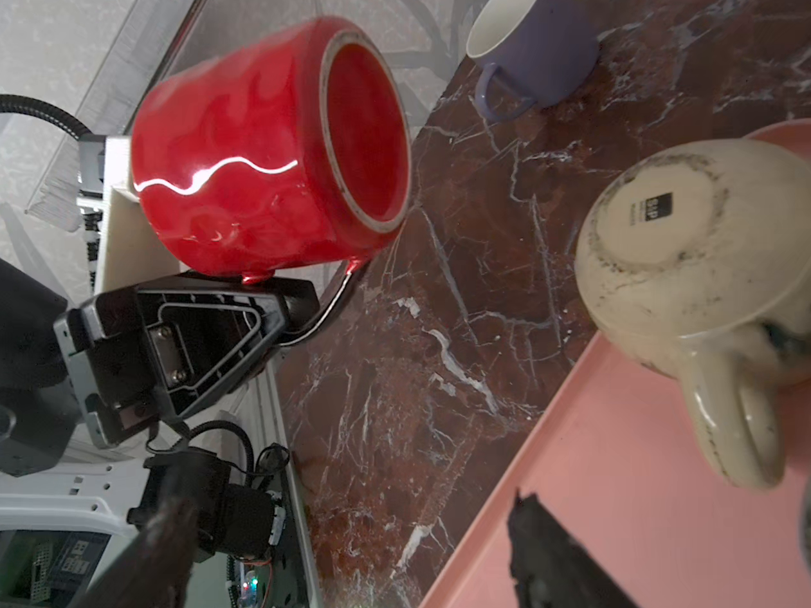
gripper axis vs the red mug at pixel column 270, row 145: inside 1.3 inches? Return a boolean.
False
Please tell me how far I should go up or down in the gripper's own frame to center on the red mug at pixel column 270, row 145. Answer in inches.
up: 2.3
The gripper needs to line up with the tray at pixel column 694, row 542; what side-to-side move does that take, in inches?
right: 6.3
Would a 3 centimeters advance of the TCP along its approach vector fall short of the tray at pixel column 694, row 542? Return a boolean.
True
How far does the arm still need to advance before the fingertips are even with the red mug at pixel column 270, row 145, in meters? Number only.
0.077
